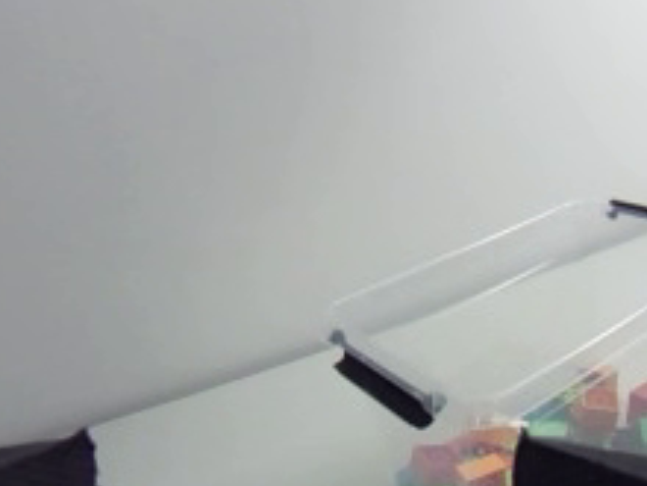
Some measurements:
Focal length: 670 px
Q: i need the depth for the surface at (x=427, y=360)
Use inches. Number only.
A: 20.0
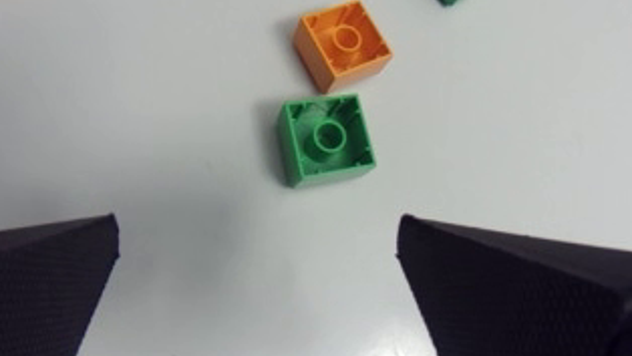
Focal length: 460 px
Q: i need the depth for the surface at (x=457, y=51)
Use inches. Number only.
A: 9.1
